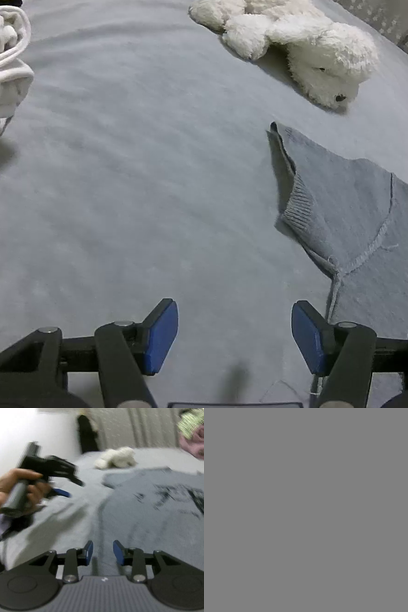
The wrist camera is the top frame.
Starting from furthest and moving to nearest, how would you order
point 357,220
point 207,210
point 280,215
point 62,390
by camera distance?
point 357,220 → point 280,215 → point 207,210 → point 62,390

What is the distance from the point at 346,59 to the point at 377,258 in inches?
10.54

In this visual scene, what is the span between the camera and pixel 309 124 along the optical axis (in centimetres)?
40.5

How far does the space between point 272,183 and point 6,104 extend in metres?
0.23

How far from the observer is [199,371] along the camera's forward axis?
0.596 feet

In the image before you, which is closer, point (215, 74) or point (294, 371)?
point (294, 371)

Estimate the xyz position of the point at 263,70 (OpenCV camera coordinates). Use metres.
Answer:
(0.077, -0.181, 0.436)

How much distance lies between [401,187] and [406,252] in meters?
0.11

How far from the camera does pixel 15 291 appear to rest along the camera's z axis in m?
0.17

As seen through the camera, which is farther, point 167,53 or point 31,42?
point 167,53

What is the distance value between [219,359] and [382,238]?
224 millimetres

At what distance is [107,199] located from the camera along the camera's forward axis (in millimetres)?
226

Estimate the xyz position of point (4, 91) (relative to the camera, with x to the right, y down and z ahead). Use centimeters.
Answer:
(-12.0, -6.8, 17.3)

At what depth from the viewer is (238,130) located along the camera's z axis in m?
0.33

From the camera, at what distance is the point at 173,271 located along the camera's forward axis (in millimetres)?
215

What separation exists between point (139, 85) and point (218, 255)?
0.584 feet

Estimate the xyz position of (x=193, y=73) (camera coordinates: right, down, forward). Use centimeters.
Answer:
(-1.4, -14.3, 35.9)

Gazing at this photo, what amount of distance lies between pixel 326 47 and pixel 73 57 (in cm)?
30.7

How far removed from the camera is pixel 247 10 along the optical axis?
1.589 ft

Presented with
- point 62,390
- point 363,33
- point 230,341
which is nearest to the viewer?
point 62,390

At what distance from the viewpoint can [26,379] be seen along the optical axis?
0.214 ft

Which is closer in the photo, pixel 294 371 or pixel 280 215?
pixel 294 371

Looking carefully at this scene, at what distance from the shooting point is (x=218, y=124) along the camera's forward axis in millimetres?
322
